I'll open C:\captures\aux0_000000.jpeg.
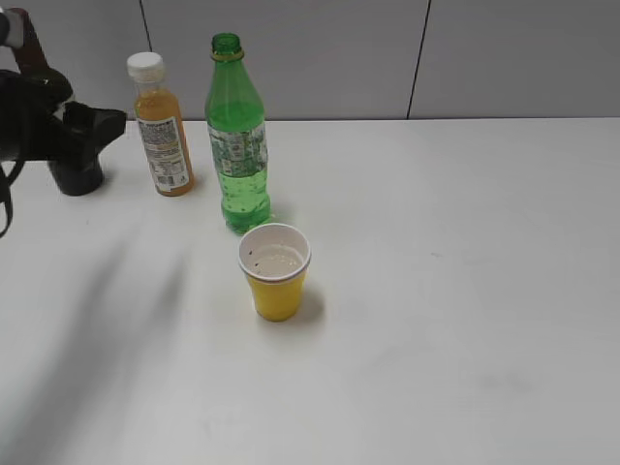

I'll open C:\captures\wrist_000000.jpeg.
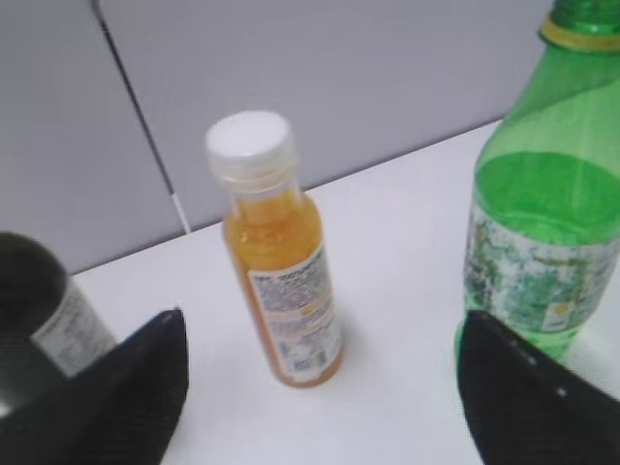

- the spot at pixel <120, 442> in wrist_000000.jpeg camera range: 8cm
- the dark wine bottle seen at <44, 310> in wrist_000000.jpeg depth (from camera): 21cm
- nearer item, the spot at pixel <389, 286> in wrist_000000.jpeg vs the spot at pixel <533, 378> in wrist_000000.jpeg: the spot at pixel <533, 378> in wrist_000000.jpeg
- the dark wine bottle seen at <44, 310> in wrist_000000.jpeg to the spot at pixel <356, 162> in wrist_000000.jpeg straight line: 34cm
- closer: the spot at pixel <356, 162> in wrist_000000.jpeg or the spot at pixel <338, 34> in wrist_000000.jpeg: the spot at pixel <338, 34> in wrist_000000.jpeg
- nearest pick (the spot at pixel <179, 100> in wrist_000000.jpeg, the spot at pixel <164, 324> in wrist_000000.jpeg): the spot at pixel <164, 324> in wrist_000000.jpeg
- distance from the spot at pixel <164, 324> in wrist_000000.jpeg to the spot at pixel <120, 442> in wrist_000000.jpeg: 3cm
